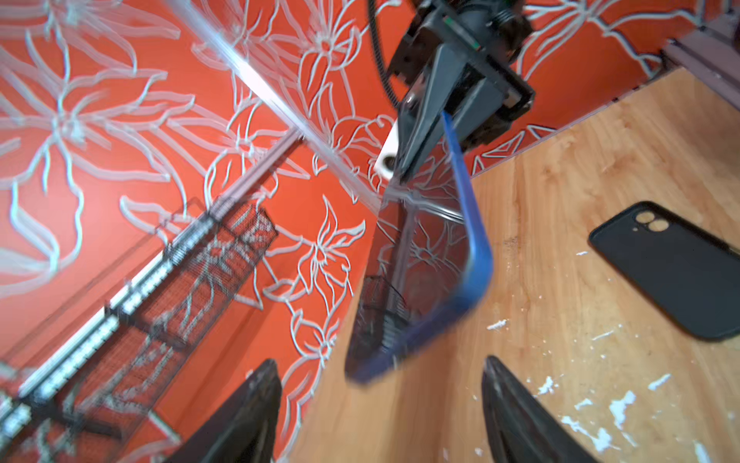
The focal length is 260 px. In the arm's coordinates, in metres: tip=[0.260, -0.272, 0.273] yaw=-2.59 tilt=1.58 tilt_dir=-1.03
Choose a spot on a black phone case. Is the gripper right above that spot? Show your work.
Black phone case: pixel (676, 262)
Going straight down, the gripper lands at: (373, 373)
Error right in the picture ≈ 0.170 m
Error up in the picture ≈ 0.150 m
Picture right, in the arm's axes = (cos(yaw), sin(yaw)) = (cos(-2.59), sin(-2.59)) = (-0.852, -0.524)
Picture up, in the arm's axes = (-sin(yaw), cos(yaw)) = (0.524, -0.852)
Move = error right · picture right + error up · picture up = 0.170 · (-0.852, -0.524) + 0.150 · (0.524, -0.852) = (-0.066, -0.217) m
Target = tip + move = (0.260, -0.272) + (-0.066, -0.217) = (0.194, -0.489) m
Length of the move = √((-0.066)² + (-0.217)²) = 0.227 m
Lined up (within 0.02 m)? 0.227 ≥ 0.02, so no
